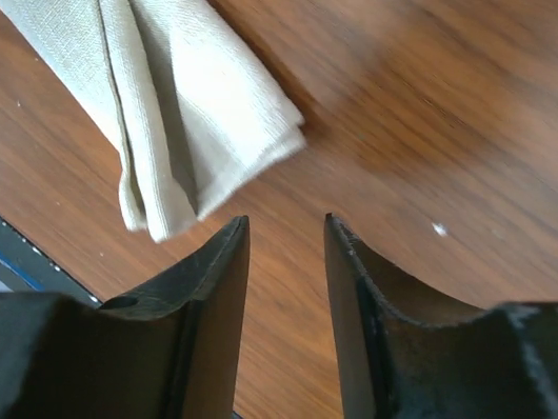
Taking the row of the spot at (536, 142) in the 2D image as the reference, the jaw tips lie below it.
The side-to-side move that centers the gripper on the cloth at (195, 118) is 3.9cm to the left.
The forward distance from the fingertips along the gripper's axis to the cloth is 4.9cm.
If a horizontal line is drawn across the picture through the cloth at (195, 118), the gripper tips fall below it.
